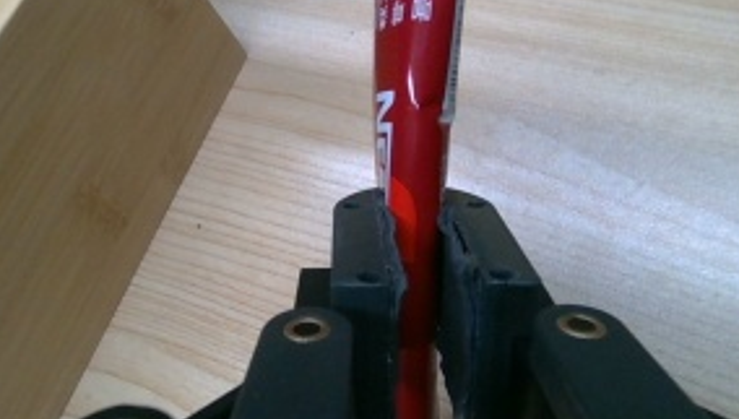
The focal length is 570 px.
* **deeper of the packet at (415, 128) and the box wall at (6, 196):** box wall
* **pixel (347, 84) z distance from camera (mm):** 179
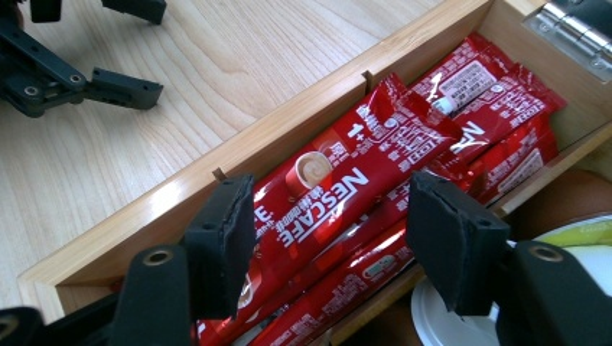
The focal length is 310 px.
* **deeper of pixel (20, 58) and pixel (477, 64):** pixel (20, 58)
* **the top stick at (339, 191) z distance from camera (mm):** 116
